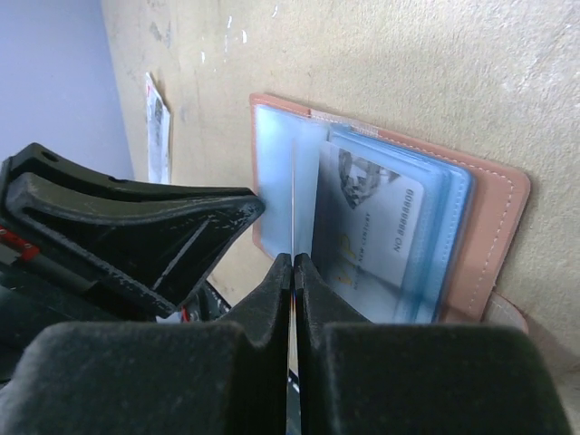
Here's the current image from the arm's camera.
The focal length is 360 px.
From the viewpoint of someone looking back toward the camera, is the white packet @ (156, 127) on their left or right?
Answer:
right
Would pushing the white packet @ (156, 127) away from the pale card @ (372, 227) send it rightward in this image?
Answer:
no
